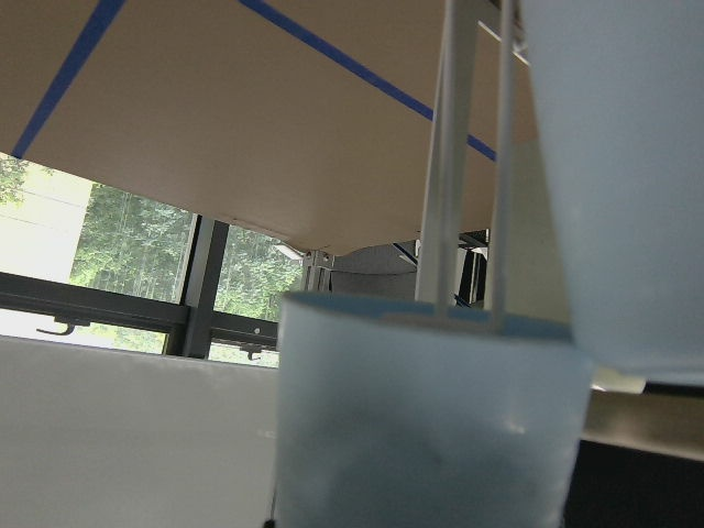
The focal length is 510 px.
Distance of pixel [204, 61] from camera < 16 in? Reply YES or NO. YES.
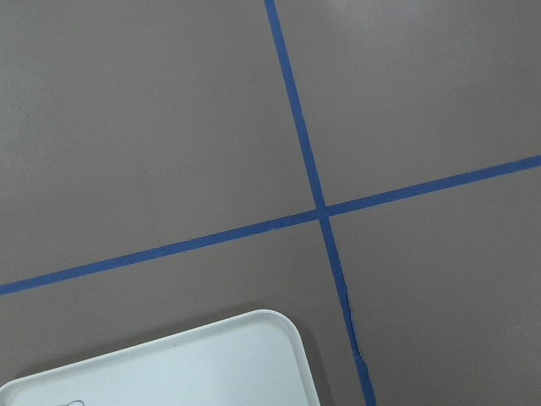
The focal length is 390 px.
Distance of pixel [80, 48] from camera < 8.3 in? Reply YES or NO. NO.
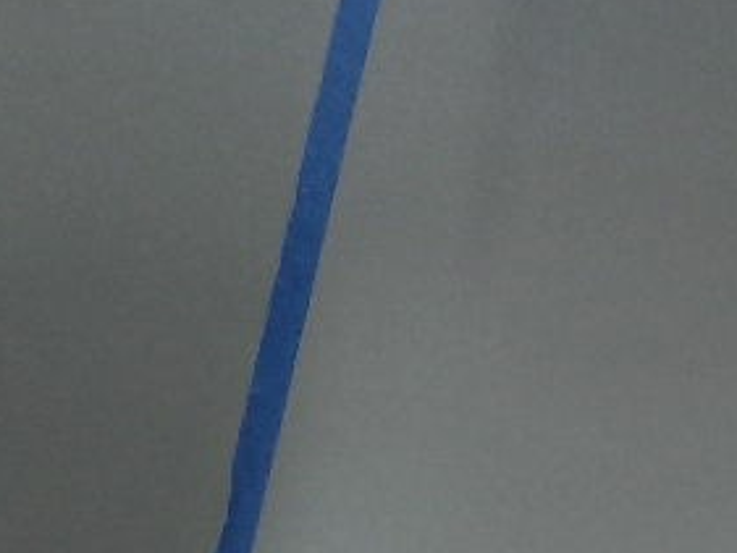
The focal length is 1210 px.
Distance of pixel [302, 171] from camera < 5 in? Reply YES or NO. NO.
